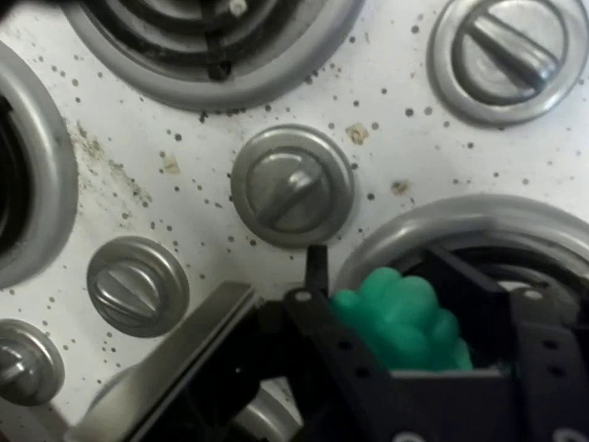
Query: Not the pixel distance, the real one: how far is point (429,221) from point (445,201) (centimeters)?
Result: 1.1cm.
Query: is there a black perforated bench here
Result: No.
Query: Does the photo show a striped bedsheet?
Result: No.
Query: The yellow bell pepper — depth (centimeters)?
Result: No yellow bell pepper visible.
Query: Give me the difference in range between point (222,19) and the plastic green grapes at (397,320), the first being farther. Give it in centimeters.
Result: 4.6cm.
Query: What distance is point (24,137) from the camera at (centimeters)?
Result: 21.6cm.
